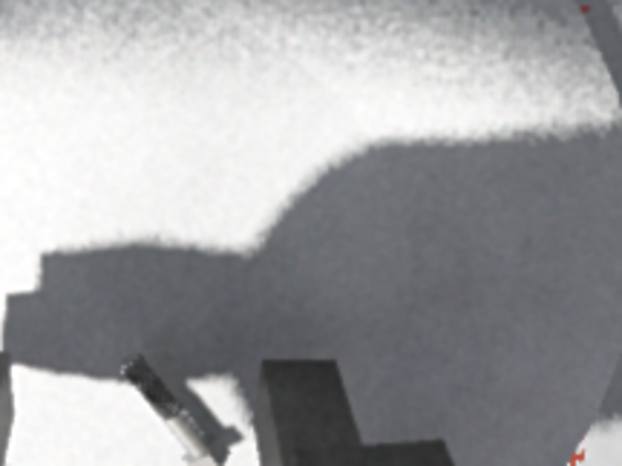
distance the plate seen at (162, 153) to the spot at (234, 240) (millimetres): 20
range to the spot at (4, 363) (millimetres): 115
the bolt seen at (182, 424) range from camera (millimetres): 134
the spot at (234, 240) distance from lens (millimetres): 129
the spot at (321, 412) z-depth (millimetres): 118
